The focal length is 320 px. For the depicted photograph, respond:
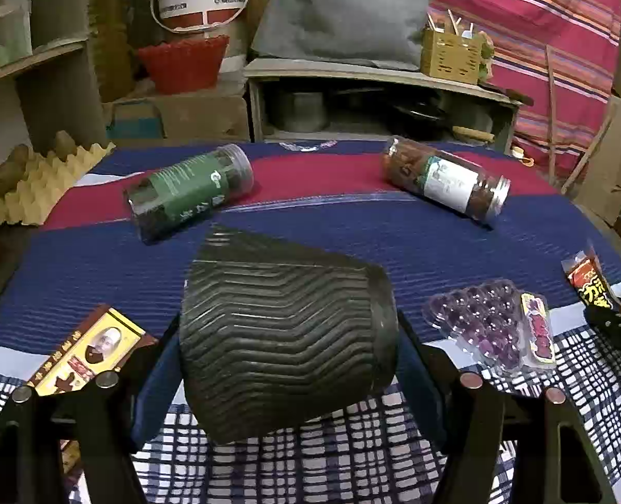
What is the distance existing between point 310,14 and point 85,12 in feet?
1.877

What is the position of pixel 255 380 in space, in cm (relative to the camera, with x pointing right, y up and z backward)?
(-1.7, -4.1, -9.4)

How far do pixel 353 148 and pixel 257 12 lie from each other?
0.719m

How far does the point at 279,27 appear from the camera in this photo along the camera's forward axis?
29.63 inches

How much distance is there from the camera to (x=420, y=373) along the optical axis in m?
0.081

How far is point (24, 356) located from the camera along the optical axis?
0.164m

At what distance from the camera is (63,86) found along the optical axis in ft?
1.624

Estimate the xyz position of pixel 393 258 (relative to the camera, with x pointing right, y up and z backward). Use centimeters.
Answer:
(7.3, -0.6, -27.5)

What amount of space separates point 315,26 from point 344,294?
87.1cm

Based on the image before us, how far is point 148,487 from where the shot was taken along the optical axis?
0.125 m

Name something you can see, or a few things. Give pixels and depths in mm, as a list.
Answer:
- egg tray [44, 180]: 486 mm
- portrait [90, 352]: 166 mm
- cloth-covered table [314, 227]: 305 mm
- black ribbed paper cup [282, 336]: 95 mm

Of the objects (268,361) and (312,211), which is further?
(312,211)

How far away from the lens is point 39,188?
0.467 metres

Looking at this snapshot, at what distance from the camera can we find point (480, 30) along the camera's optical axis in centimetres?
87.8

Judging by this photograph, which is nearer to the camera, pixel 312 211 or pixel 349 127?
pixel 312 211

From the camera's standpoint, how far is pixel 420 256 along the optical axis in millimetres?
277

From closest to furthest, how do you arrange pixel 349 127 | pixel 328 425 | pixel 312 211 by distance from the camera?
pixel 328 425, pixel 312 211, pixel 349 127

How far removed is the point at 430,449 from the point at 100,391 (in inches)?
6.84
